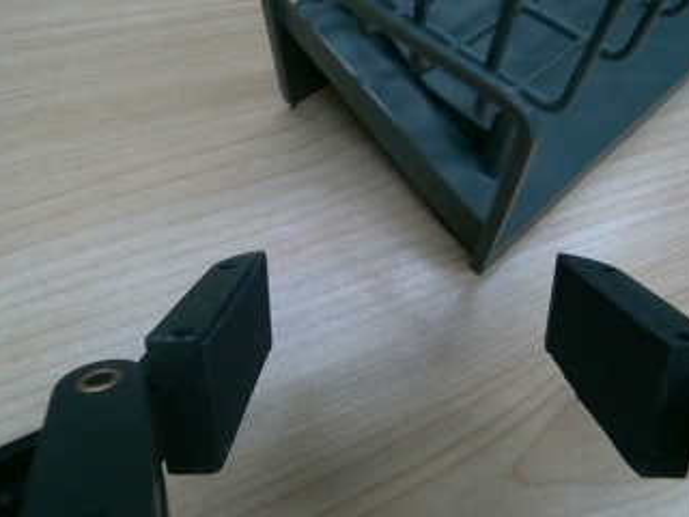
Prompt: By how much does the camera's distance to the spot at pixel 416,106 exceed its distance to the spot at pixel 222,285 (cm)? Return JSON.
Response: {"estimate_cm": 4.9}

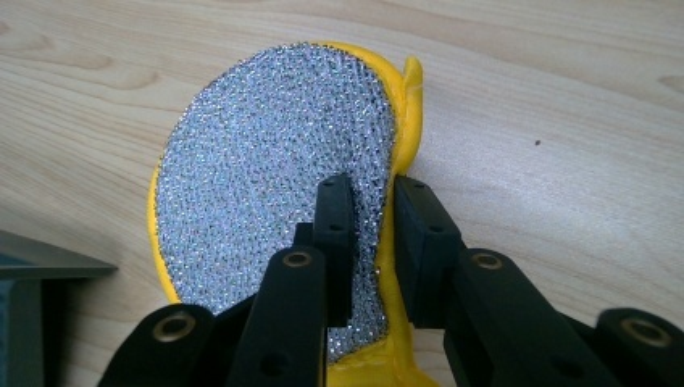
Prompt: By how much does the camera's distance to the spot at pixel 549,202 exceed its distance to the spot at pixel 302,274 (cm)? Return JSON.
Response: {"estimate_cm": 7.3}

